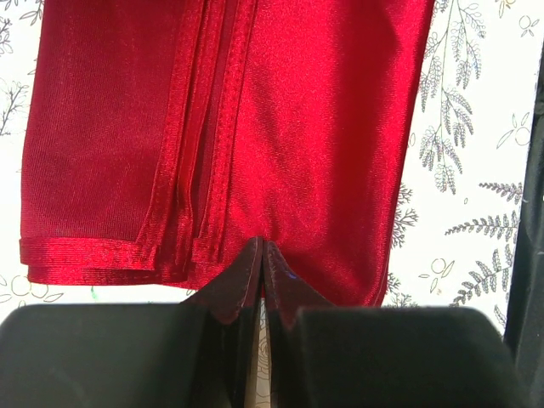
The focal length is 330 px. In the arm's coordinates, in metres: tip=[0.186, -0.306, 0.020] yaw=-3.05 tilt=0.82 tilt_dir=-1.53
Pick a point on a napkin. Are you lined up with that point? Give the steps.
Napkin: at (323, 127)
Where the gripper would land, going straight down: (262, 247)
Gap right in the image: about 0.026 m
Gap up in the image: about 0.052 m
Image right, in the arm's axes = (cos(yaw), sin(yaw)) = (cos(-3.05), sin(-3.05)) = (-0.996, -0.091)
Image up, in the arm's axes = (-sin(yaw), cos(yaw)) = (0.091, -0.996)
Move = gap right * image right + gap up * image up = 0.026 * (-0.996, -0.091) + 0.052 * (0.091, -0.996) = (-0.021, -0.054) m
New position = tip + move = (0.186, -0.306) + (-0.021, -0.054) = (0.165, -0.360) m
Length of the move = sqrt((-0.021)^2 + (-0.054)^2) = 0.058 m
Lined up (within 0.02 m)? 0.058 >= 0.02, so no
